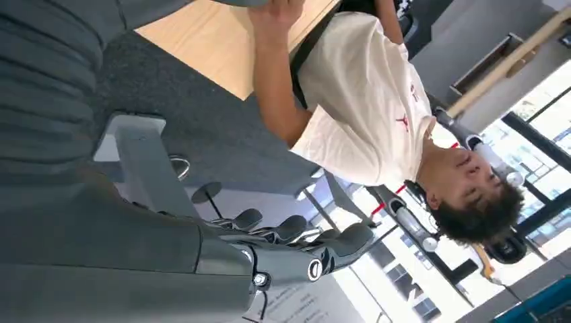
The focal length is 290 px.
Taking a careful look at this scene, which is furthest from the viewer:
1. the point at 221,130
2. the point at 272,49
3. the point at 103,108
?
the point at 221,130

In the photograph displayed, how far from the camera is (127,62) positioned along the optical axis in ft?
3.961

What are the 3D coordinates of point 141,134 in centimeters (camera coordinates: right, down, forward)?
(-72.0, -14.3, 144.8)

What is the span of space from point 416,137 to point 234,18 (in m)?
0.566

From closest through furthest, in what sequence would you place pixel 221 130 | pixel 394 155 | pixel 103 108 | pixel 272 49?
1. pixel 272 49
2. pixel 394 155
3. pixel 103 108
4. pixel 221 130

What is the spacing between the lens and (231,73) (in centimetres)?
59.0

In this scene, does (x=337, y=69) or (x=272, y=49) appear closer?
(x=272, y=49)

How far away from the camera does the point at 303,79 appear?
0.860 metres

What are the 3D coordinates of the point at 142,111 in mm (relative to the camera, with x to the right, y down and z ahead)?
(-715, -260, 1443)

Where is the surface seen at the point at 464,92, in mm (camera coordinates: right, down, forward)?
(1433, -569, 2314)

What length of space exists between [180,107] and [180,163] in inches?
18.55

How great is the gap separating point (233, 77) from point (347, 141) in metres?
0.310

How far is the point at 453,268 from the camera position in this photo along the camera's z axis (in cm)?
493.7

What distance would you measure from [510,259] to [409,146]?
4.743ft

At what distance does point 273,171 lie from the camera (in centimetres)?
303.7

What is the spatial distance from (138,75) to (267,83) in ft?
3.108

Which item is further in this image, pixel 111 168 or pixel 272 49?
pixel 111 168

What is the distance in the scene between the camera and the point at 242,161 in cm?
248.1

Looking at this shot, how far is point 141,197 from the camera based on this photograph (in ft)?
4.187

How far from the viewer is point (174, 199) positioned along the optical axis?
1.311 metres

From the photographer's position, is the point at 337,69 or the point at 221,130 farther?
the point at 221,130

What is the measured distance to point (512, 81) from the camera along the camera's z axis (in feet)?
7.765
